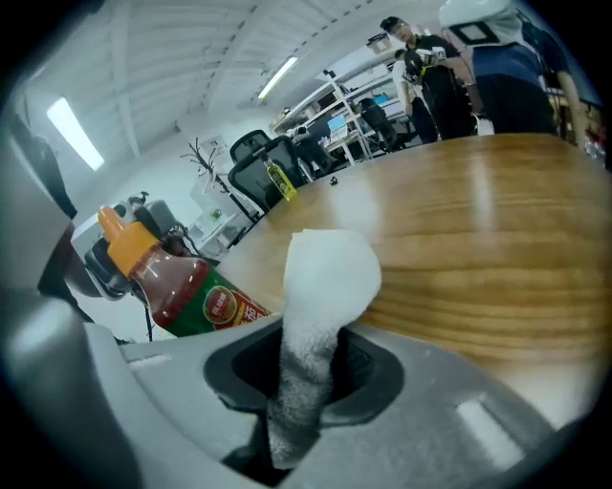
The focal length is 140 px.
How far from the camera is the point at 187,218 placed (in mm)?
2032

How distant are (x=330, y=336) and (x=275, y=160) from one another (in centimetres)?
109.5

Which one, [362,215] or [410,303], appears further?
[362,215]

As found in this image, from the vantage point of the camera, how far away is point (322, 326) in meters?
0.07

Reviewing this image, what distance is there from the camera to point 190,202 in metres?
2.06

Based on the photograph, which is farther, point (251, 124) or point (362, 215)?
point (251, 124)

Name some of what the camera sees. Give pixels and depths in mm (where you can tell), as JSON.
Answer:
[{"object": "cloth", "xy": [329, 278], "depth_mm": 84}, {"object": "tilted bottle", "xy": [176, 286]}]

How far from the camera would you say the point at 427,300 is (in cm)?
9.0

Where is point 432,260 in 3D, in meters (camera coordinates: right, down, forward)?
(0.115, 0.014, 0.108)

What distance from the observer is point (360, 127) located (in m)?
2.34

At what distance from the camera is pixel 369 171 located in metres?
0.34

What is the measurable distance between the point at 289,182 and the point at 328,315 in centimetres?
56.9

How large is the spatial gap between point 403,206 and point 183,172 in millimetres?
3182

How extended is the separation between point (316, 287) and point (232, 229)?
2.19m

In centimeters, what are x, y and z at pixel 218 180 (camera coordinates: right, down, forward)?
(-100.9, -74.5, 140.6)

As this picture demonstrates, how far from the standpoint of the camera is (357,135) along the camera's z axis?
2.30 m

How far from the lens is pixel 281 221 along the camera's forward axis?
421 mm

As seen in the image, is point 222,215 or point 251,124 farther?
point 251,124
